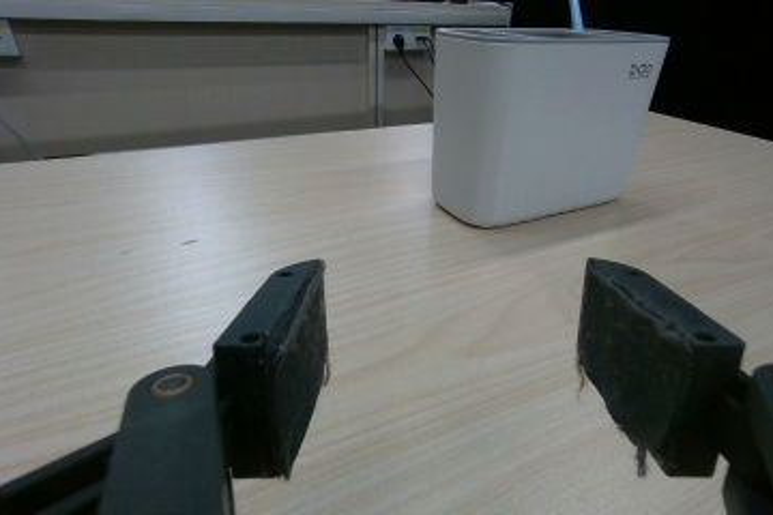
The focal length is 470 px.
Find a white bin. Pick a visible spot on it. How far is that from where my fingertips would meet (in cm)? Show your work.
Where the fingertips would meet: pixel (456, 288), depth ≈ 11.4 cm
White bin: pixel (546, 116), depth ≈ 27.3 cm
Forward = object depth − fingertip depth = 27.3 − 11.4 = 15.9 cm
Right of the fingertips ≈ 6.7 cm
Down from the fingertips ≈ -9.0 cm
Total distance = √(forward² + right² + down²) = √(15.9² + 6.7² + (-9.0)²) = 19.5 cm
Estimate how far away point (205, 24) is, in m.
1.306
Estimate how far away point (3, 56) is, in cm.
112.8
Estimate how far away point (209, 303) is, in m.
0.217
